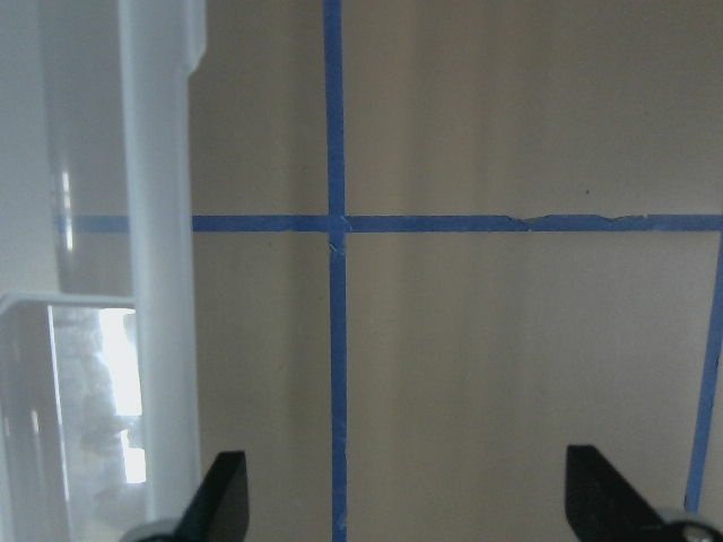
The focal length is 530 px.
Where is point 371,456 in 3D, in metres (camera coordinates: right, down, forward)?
(0.005, 0.122, 0.344)

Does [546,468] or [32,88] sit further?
[546,468]

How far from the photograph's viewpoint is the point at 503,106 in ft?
0.985

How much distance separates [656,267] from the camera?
1.049 ft

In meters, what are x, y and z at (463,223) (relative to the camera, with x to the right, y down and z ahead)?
(0.060, -0.029, 0.314)

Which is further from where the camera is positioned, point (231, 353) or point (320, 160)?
point (231, 353)

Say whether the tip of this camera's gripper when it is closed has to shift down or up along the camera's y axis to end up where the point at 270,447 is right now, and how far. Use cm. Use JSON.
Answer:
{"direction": "down", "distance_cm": 5.8}

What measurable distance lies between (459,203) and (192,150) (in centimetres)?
15.8

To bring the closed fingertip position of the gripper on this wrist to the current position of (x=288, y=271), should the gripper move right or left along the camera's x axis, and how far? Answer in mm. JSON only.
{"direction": "left", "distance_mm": 57}

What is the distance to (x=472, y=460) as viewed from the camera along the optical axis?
1.133ft

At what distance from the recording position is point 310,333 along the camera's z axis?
0.327 m

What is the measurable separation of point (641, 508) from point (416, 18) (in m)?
0.263

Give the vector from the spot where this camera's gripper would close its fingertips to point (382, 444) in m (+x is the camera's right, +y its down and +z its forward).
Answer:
(0.000, 0.055, 0.182)

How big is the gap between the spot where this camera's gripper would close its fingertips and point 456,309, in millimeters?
174

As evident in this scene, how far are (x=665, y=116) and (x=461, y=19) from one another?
0.131 metres

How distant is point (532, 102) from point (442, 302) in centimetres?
12.7

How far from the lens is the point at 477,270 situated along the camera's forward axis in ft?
1.048

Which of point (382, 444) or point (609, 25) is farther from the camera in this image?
point (382, 444)

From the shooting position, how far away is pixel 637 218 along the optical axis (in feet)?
1.029

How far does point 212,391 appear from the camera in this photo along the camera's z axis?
334mm

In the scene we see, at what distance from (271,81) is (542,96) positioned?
0.154m

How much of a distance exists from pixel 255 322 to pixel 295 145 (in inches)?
4.34

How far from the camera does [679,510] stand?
0.354 m

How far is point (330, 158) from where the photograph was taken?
0.305 metres

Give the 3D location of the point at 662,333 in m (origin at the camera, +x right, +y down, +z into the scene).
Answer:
(0.187, 0.039, 0.328)
